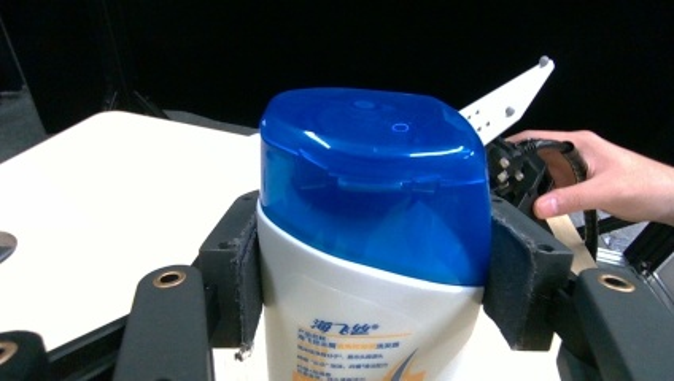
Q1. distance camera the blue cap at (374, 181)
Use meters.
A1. Depth: 0.064 m.

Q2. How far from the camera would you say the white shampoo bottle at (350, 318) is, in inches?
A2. Roughly 2.9 in from the viewpoint.

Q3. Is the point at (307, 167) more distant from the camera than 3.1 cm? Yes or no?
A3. Yes.

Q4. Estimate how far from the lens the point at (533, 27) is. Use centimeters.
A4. Depth: 73.2 cm.

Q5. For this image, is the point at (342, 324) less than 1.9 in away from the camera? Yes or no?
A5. No.

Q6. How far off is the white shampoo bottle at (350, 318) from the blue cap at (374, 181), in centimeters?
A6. Around 3.0 cm, point to point.

